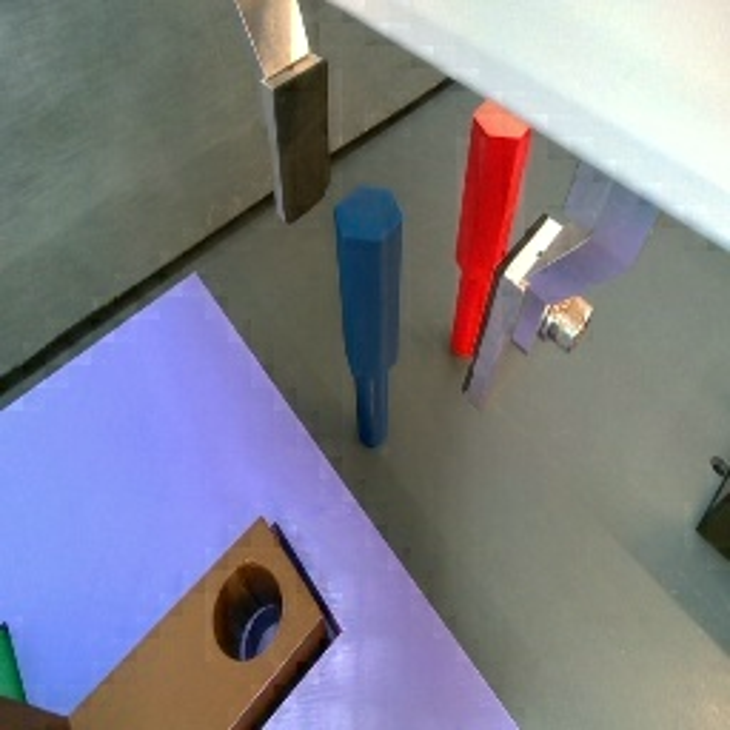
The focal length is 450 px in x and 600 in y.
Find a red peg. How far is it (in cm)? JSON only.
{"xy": [500, 144], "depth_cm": 16.3}
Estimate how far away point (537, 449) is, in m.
0.214
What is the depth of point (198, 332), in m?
0.185
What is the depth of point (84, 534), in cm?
14.6
